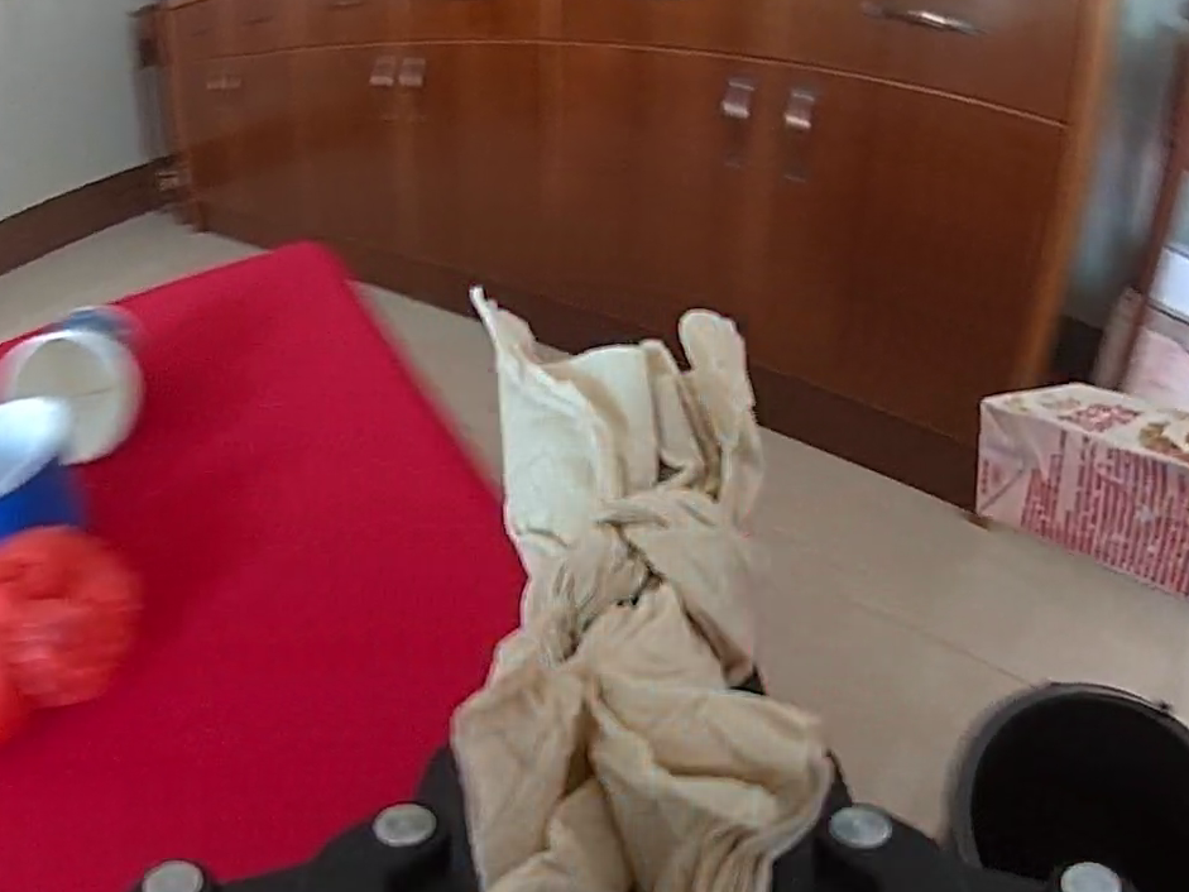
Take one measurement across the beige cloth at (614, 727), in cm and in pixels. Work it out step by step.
Actual size: about 4.4 cm
Edge pixels: (455, 715), (823, 745)
Size in the image = sqrt((823 - 455)^2 + (745 - 715)^2) = 369 px
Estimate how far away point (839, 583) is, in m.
0.93
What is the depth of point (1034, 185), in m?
0.77
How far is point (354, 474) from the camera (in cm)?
31.4
